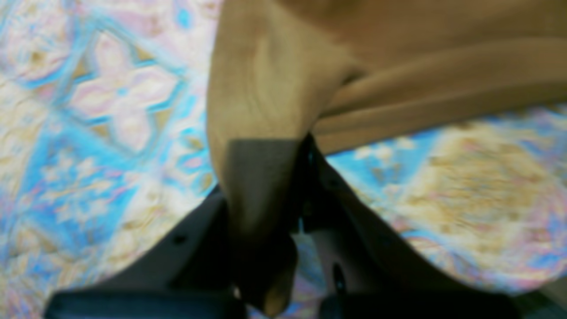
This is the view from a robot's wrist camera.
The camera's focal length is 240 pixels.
camera proximity point (436, 82) vs point (161, 211): point (436, 82)
point (196, 162) distance from lens: 18.7 centimetres
true distance point (436, 82) to point (382, 195): 8.7 centimetres
point (533, 220) → point (40, 138) length: 39.6 centimetres
point (196, 162) / point (469, 152) distance: 21.1 centimetres
